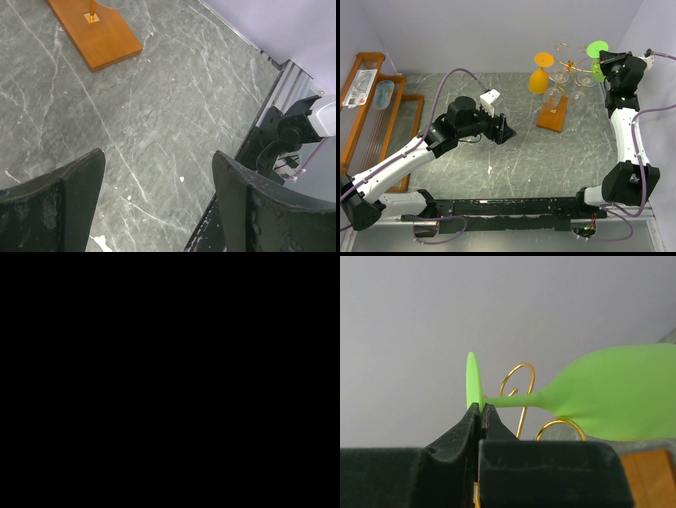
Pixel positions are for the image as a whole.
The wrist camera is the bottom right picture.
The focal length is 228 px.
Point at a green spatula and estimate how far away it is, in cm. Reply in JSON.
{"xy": [629, 392], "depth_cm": 15.1}
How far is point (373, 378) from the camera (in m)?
0.505
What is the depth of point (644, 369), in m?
0.155
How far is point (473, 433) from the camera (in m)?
0.092
